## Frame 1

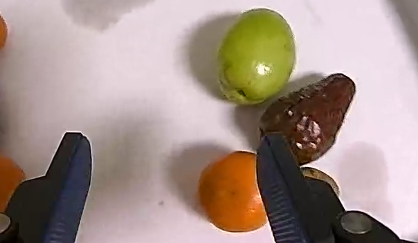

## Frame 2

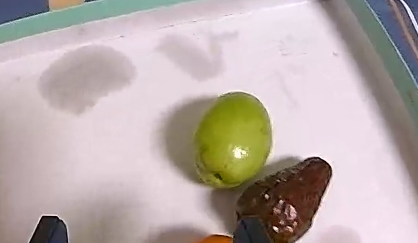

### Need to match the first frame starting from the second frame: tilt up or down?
down

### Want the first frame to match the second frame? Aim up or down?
up

